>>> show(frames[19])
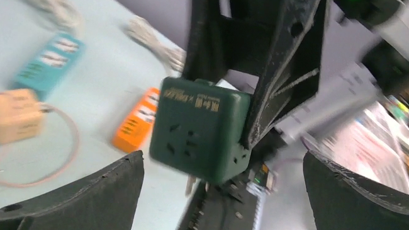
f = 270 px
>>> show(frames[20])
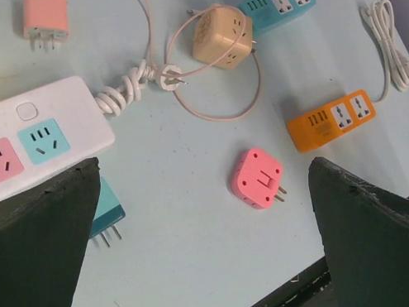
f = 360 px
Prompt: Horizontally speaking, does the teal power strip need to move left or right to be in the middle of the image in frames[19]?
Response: Right.

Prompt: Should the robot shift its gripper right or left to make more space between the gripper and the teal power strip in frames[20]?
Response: Left.

